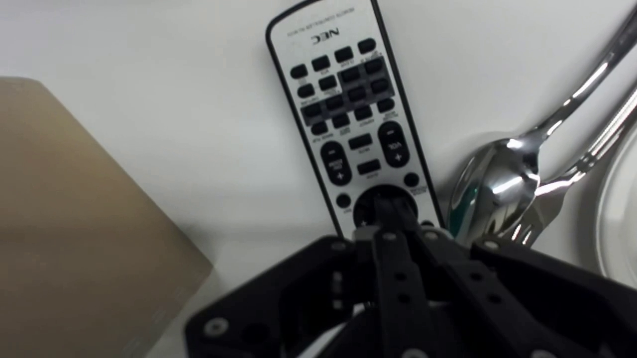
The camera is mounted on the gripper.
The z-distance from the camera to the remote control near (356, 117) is 16.5 cm.
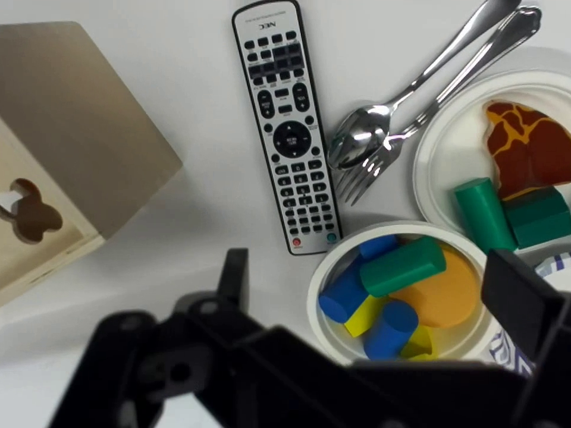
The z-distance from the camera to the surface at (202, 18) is 33.5 cm.
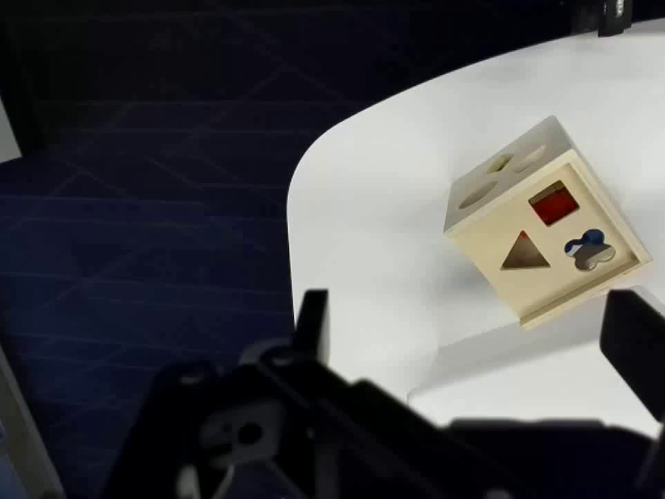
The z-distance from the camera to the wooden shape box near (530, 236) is 48.0 cm.
